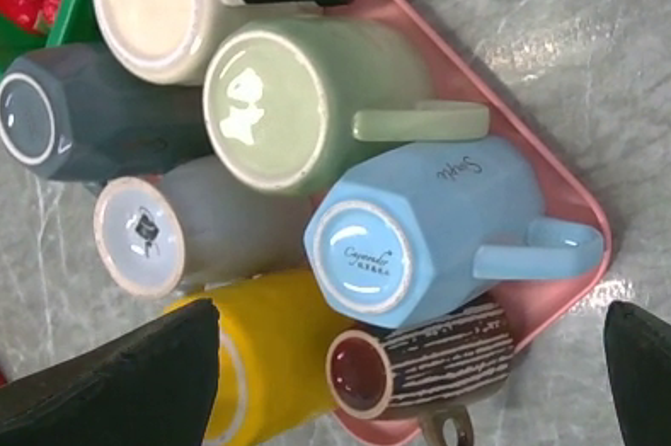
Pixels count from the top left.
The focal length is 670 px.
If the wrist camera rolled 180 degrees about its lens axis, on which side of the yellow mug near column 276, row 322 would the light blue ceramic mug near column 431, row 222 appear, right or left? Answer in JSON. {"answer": "left"}
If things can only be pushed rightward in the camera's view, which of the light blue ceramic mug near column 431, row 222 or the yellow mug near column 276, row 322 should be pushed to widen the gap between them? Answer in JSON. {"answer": "the light blue ceramic mug"}
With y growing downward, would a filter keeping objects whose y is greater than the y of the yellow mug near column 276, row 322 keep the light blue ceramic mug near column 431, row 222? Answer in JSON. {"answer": "no"}
